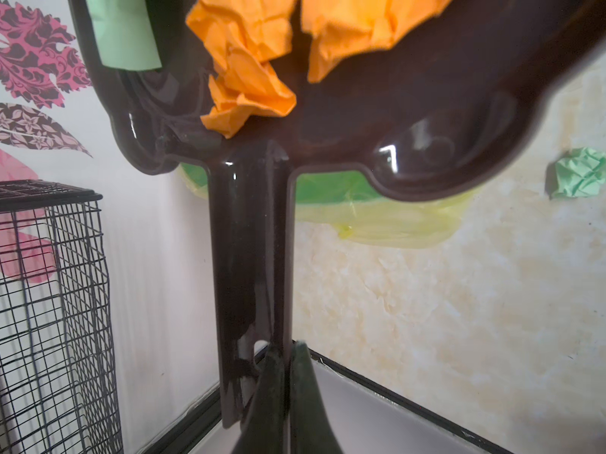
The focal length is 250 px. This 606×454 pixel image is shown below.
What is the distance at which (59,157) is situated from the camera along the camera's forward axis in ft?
0.801

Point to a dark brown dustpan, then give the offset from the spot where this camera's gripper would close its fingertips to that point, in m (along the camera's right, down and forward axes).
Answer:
(407,117), offset (0.037, -0.076, -0.023)

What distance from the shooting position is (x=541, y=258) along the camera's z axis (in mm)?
296

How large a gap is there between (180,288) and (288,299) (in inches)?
13.47

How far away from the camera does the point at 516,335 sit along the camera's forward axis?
322 mm

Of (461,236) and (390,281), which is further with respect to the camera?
(390,281)

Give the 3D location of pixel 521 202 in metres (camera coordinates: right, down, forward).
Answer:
(0.235, -0.025, 0.295)

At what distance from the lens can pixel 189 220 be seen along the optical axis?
14.80 inches

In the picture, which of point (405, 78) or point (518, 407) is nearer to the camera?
point (405, 78)

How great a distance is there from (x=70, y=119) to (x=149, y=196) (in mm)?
110

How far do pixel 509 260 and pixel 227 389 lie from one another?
33.6 centimetres

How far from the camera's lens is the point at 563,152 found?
10.62 inches

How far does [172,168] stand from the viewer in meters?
0.096

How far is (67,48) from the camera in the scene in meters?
0.238

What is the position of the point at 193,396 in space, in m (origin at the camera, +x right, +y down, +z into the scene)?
(-0.184, 0.263, 0.419)

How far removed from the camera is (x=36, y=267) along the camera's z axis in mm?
234

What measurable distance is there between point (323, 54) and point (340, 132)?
0.068ft

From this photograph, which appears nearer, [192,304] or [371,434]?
[192,304]
